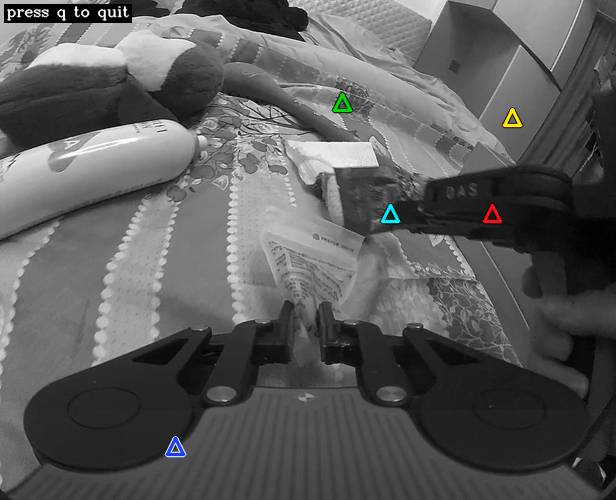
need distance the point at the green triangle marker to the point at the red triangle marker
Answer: roughly 47 cm
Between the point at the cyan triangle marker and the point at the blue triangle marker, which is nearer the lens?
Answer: I'd say the point at the blue triangle marker.
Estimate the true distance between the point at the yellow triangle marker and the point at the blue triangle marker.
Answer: Looks like 241 cm.
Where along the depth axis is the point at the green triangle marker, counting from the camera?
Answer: About 51 cm.
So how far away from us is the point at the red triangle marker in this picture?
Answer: Roughly 12 cm from the viewpoint.
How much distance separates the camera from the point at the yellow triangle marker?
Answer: I'd say 161 cm.
